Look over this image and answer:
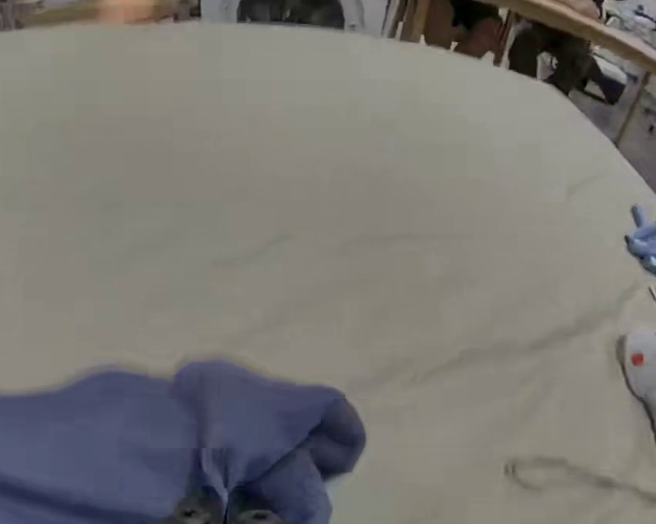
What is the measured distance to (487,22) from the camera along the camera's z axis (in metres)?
1.855

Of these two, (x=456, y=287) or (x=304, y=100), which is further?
(x=304, y=100)

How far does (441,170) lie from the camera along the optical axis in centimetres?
48.6

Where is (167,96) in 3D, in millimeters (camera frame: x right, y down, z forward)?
(-197, -219, 514)

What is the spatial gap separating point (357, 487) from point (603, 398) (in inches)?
8.60

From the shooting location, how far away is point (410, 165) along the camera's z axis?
1.568 ft

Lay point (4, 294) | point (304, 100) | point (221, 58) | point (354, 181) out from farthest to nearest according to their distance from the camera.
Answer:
1. point (221, 58)
2. point (304, 100)
3. point (354, 181)
4. point (4, 294)

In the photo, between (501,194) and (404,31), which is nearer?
(501,194)

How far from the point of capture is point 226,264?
1.031 ft

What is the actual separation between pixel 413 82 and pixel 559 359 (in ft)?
1.777

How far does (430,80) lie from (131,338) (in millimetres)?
691

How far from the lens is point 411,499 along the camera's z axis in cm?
21.7

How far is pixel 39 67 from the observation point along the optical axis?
1.895 ft

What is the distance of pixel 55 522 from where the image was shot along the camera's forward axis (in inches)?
4.30

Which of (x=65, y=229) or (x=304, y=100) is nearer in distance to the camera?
(x=65, y=229)

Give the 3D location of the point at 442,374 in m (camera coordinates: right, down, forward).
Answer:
(0.078, 0.073, 0.283)

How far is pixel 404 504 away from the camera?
0.703 feet

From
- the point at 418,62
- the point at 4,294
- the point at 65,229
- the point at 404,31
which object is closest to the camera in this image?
the point at 4,294

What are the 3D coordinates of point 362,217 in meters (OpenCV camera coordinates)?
(0.031, -0.039, 0.388)

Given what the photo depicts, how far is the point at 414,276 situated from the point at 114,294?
226mm

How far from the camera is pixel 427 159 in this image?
1.636 feet

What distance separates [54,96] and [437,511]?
0.628m

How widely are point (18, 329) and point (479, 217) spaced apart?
0.418 meters
